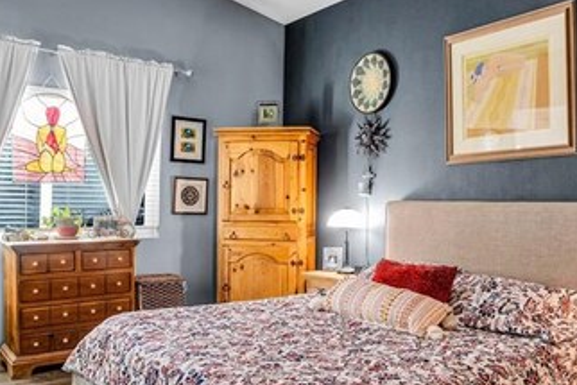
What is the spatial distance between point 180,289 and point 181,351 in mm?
2768

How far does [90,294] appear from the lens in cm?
448

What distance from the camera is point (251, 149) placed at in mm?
5098

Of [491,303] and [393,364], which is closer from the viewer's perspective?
[393,364]

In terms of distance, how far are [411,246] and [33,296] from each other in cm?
282

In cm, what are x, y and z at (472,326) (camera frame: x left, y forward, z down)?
(-100, 281, 73)

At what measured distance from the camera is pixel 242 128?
5.28 meters

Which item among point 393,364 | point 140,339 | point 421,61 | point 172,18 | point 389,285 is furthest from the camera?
point 172,18

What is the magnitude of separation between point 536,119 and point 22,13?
4.04 meters

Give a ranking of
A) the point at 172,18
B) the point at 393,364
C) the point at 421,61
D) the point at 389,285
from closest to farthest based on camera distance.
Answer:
the point at 393,364 → the point at 389,285 → the point at 421,61 → the point at 172,18

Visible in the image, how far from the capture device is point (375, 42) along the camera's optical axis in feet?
15.8

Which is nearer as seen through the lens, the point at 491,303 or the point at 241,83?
the point at 491,303

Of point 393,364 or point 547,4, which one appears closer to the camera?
point 393,364

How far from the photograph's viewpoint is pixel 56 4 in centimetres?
486

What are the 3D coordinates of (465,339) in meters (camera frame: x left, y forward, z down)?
(-0.87, 2.54, 0.72)

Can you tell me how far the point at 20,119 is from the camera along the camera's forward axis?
4797 mm

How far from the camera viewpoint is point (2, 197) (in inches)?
186

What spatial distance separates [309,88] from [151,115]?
5.07 feet

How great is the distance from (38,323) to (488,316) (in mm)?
3272

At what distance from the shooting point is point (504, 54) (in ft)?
12.1

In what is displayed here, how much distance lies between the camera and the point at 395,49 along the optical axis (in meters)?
4.62

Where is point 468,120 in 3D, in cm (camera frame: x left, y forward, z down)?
(-135, 391, -53)

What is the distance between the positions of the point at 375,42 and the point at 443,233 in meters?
1.95
